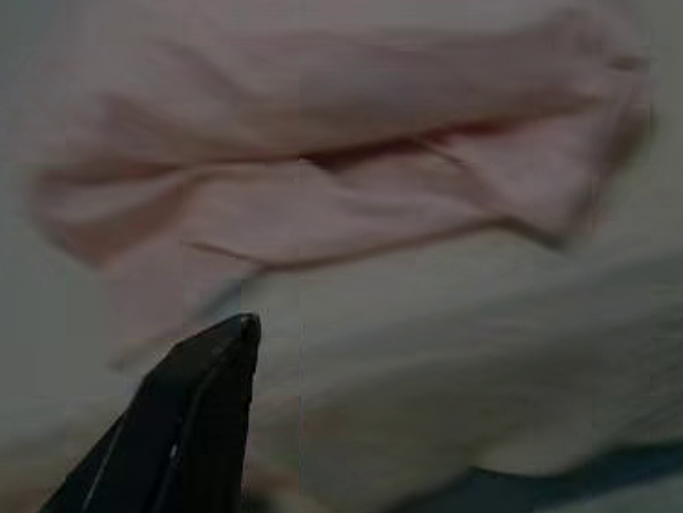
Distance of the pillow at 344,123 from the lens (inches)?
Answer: 16.9
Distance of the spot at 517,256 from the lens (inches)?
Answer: 16.1
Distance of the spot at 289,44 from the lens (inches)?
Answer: 15.8
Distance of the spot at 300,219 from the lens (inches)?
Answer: 17.6
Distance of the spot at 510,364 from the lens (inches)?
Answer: 18.1
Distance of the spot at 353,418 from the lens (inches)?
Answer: 19.8
